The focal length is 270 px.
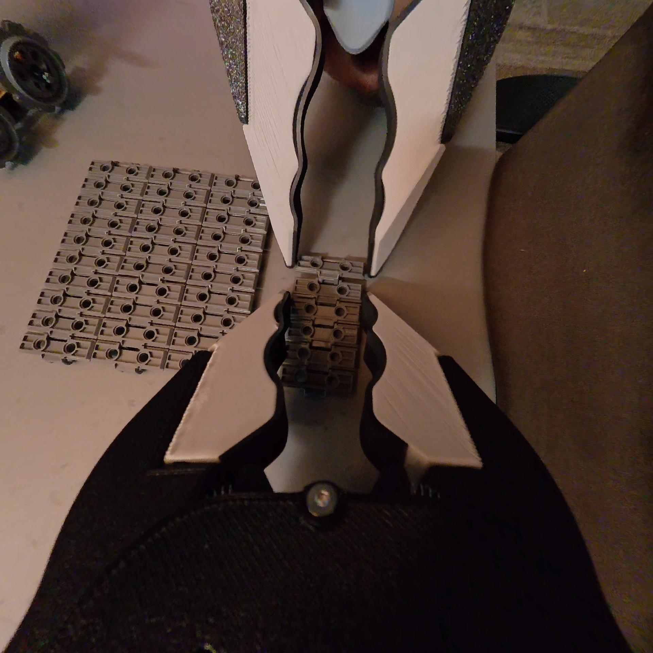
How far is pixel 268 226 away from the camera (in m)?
0.17

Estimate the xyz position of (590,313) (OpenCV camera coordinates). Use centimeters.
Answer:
(12.3, -0.6, 12.8)

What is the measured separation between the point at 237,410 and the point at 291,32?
0.13 m

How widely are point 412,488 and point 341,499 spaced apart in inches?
0.96

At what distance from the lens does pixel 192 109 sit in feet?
0.61

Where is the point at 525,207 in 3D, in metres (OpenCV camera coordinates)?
(0.112, -0.067, 0.154)

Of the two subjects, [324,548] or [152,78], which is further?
[152,78]

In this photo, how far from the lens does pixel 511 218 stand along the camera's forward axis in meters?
0.16

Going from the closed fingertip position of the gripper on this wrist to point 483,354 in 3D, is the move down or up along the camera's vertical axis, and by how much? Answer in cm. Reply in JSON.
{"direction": "down", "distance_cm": 2.9}

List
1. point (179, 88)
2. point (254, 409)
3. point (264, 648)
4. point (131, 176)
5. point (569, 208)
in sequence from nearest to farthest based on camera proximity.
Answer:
1. point (264, 648)
2. point (254, 409)
3. point (569, 208)
4. point (131, 176)
5. point (179, 88)

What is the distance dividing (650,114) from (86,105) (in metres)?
0.33

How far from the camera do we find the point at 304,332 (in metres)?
0.15

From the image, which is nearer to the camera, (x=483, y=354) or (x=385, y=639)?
(x=385, y=639)

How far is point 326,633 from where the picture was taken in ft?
0.12

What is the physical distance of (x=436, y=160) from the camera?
0.11 metres

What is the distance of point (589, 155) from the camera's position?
0.468ft

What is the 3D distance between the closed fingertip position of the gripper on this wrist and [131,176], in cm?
14.0

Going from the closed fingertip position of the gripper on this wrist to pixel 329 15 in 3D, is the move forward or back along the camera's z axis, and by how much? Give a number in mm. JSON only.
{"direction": "back", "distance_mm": 41}

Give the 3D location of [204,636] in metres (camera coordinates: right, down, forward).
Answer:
(-0.017, 0.042, 0.038)

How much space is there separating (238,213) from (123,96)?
13.0 cm

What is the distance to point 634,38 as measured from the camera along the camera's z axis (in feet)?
0.46

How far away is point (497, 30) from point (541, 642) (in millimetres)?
153

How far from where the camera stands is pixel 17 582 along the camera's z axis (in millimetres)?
124

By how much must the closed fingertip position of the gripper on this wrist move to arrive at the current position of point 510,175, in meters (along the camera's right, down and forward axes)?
(0.112, -0.078, 0.014)

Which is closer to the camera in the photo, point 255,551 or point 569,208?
point 255,551

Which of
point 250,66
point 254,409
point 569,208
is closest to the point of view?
point 254,409

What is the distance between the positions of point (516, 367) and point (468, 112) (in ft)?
0.56
